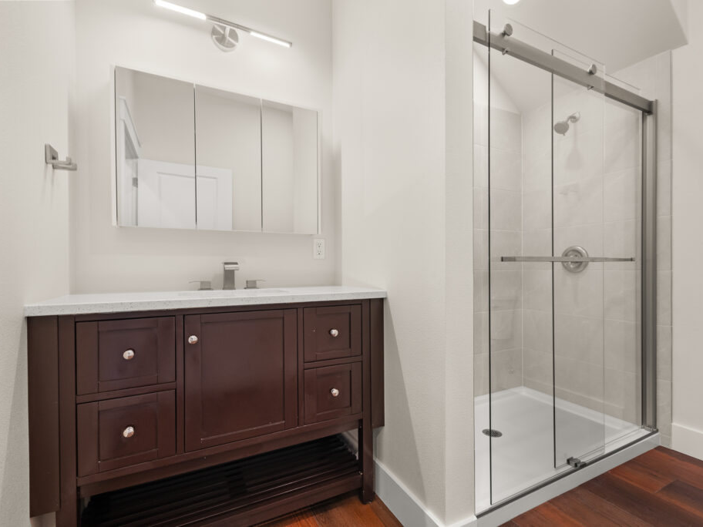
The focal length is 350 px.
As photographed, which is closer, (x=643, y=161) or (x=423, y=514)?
(x=423, y=514)

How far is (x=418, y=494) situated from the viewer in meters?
1.26

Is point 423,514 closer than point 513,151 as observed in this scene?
Yes

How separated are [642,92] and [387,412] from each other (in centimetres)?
210

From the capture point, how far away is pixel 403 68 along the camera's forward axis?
1360 mm

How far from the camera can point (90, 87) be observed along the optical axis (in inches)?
60.2

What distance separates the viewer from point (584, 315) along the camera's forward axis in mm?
1610

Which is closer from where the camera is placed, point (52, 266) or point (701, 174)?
point (52, 266)

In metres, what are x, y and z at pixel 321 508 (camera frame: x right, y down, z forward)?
(-0.12, 0.99, 1.40)

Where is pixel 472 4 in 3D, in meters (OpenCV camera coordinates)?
(0.42, -0.91, 1.20)

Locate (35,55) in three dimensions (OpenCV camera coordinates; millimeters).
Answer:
(-989, -655, 1112)

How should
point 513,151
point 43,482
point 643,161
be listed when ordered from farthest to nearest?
point 643,161, point 513,151, point 43,482

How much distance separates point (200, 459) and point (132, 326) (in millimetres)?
512

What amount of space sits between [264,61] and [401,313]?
4.96ft

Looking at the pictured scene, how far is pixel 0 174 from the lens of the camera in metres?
0.90

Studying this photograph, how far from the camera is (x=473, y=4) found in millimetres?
1223

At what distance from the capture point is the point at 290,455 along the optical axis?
156 centimetres

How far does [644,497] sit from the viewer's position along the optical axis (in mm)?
1381

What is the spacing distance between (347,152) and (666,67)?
5.67 ft

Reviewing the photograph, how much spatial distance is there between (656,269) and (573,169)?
2.71 ft

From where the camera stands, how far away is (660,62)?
1778 mm

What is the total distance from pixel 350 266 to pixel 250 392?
0.79m

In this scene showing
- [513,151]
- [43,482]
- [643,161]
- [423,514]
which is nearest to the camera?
[43,482]
